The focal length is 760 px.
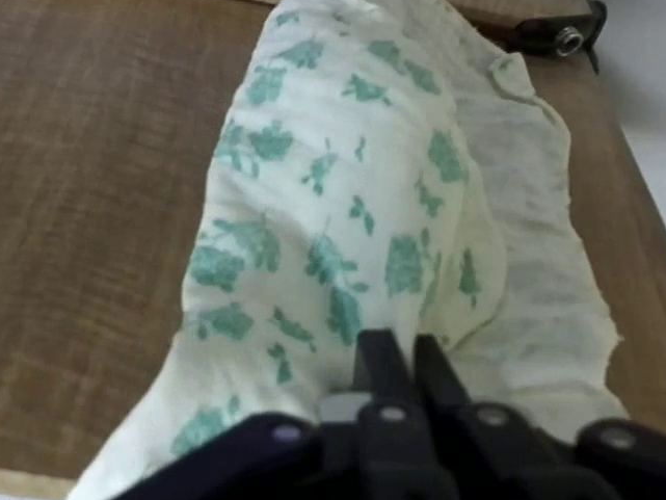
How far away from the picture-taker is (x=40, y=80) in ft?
0.80

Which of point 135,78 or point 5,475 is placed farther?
point 135,78

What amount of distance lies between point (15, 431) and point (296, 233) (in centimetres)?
7.5

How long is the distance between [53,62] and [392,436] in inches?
7.48

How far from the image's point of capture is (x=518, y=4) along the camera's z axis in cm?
32.9

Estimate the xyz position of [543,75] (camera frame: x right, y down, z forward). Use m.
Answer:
(0.084, -0.070, 0.323)

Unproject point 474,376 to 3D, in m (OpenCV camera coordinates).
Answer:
(0.032, 0.029, 0.175)

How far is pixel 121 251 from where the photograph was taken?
195 millimetres

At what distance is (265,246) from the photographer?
17.2cm

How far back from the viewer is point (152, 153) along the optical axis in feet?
0.75

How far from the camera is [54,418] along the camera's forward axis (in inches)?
6.07

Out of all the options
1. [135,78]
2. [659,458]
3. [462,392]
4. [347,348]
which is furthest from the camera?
[135,78]

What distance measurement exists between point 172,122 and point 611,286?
14.3cm

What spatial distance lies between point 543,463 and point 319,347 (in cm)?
6.0

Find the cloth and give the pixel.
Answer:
[342,182]

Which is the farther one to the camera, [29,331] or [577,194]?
[577,194]

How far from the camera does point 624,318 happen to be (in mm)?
223

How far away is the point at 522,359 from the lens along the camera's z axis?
178 millimetres
